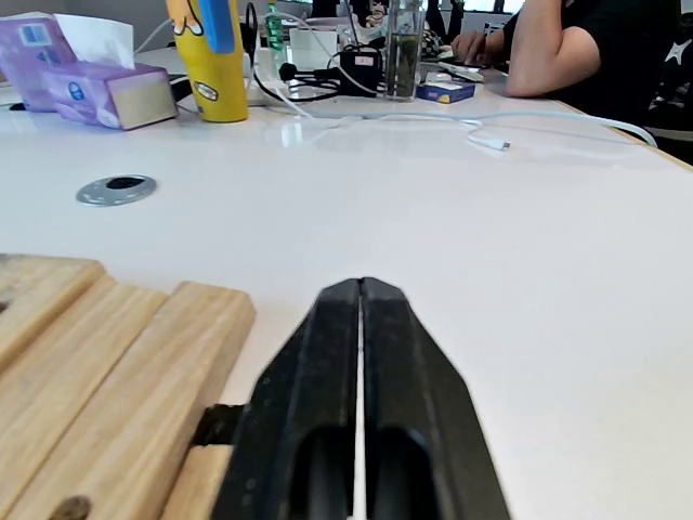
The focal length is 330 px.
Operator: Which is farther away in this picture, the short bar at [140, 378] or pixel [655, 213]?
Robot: Pixel [655, 213], by depth.
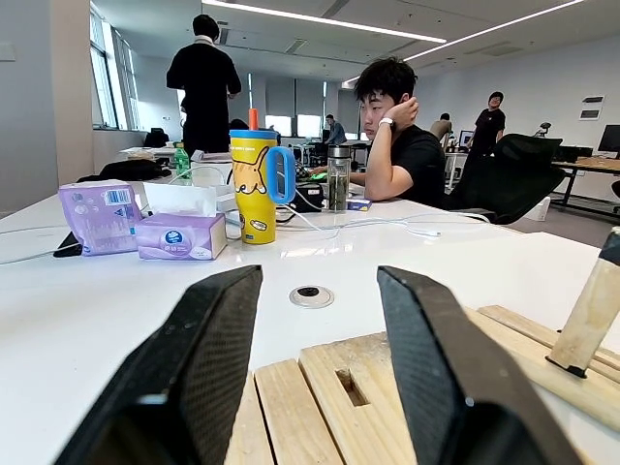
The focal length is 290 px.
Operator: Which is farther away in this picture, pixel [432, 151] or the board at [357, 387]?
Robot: Pixel [432, 151], by depth.
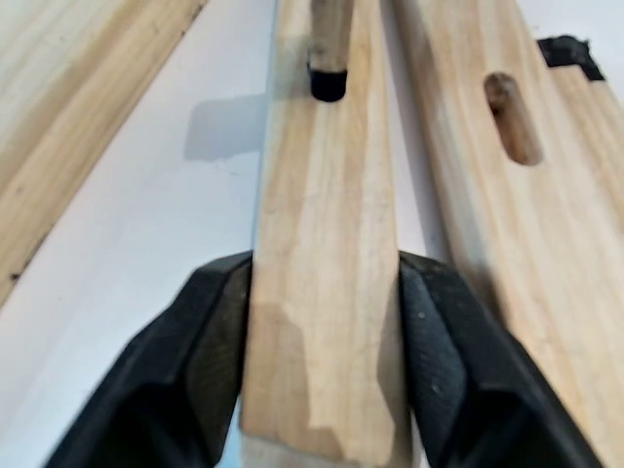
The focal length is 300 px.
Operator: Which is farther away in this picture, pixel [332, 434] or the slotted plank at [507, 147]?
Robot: The slotted plank at [507, 147], by depth.
